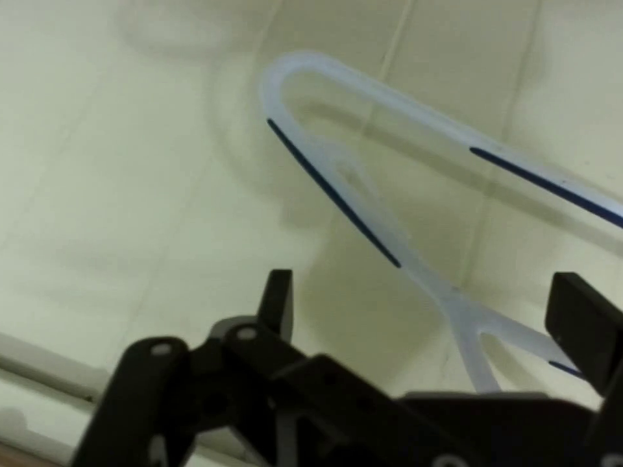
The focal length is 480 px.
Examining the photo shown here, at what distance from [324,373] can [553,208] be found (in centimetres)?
25.2

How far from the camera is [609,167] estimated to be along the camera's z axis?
302 millimetres

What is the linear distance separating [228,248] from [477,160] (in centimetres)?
16.5

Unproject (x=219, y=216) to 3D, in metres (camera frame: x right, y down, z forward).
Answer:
(-0.054, -0.010, 0.282)

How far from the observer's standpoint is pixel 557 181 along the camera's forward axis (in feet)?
0.97

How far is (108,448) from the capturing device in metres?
0.08

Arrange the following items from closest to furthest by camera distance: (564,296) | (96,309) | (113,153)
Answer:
(564,296) → (96,309) → (113,153)

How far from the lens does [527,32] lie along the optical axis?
0.33 metres

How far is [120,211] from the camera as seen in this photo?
28.0 centimetres

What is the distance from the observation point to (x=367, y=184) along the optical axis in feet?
0.96

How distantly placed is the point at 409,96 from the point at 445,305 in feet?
0.45

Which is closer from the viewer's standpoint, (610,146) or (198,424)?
(198,424)

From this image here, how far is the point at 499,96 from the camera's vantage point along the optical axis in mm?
313

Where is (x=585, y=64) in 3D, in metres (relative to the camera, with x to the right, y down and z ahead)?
(0.189, -0.117, 0.323)

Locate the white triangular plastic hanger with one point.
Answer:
(461, 312)

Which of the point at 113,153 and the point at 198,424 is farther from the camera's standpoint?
the point at 113,153

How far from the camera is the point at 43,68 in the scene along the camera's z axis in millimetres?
306

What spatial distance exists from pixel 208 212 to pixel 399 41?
0.17 m
